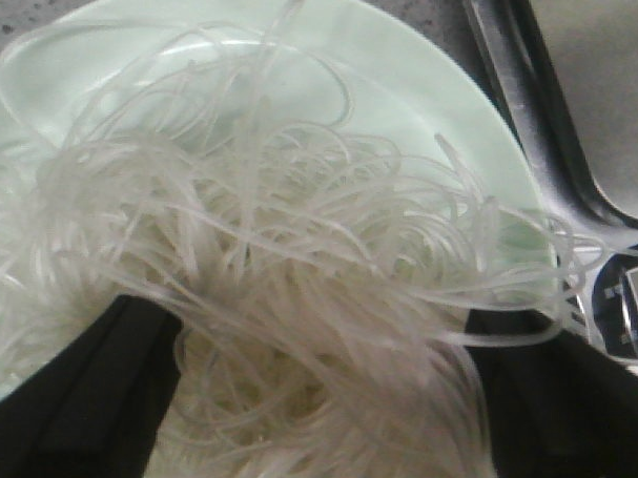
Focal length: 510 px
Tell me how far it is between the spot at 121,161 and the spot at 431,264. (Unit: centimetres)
8.3 centimeters.
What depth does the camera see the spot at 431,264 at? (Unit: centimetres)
12.7 centimeters.
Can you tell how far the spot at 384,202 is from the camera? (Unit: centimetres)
13.3 centimeters.
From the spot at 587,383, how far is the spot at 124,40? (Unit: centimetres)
14.6 centimeters.
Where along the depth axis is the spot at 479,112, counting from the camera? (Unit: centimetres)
15.4 centimeters.
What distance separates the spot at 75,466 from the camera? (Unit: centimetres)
7.2 centimeters.
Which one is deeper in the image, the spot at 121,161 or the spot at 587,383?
The spot at 121,161.
